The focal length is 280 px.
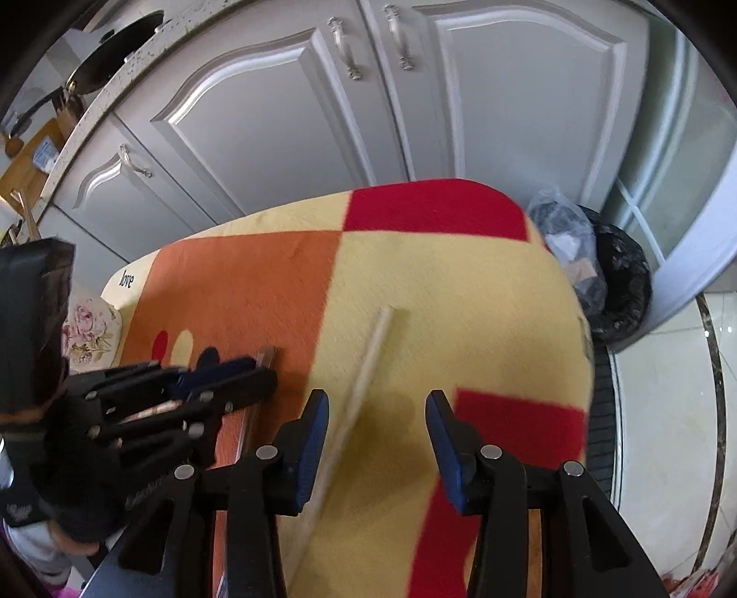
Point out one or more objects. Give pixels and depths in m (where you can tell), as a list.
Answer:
- pale wooden stick [364, 382]: 0.152 m
- floral-printed cup [90, 327]
- black bag [617, 281]

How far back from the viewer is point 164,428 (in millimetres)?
89

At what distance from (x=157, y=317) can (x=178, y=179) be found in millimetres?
389

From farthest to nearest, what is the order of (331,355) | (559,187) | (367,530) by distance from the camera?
1. (559,187)
2. (331,355)
3. (367,530)

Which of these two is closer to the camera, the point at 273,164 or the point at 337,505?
the point at 337,505

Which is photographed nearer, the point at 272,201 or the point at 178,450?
the point at 178,450

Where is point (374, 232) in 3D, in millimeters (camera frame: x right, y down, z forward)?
(2, -65, 188)

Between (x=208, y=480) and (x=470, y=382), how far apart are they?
0.406ft

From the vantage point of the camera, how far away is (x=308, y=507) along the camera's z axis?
13.2cm

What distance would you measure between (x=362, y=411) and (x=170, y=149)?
560mm

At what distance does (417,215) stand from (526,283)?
87 mm

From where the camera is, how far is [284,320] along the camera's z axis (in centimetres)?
18.1

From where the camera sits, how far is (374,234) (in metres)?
0.19

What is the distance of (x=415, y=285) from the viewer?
0.17 meters

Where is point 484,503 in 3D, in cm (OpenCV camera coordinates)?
(3.2, 4.9, 6.3)

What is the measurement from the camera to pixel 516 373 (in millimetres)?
132

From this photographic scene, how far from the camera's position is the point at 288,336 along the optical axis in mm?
176

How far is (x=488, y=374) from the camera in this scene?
5.37 inches
